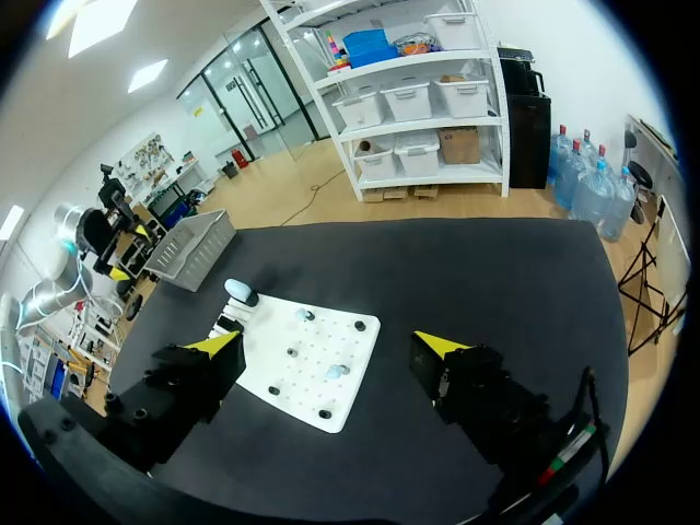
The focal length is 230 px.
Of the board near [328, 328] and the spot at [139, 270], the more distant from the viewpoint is the spot at [139, 270].
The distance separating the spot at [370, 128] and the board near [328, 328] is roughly one hundred thirty-seven centimetres.
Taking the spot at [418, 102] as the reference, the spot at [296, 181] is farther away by one hundred fifty-four centimetres.
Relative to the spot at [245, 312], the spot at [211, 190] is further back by three hundred sixty-nine centimetres.
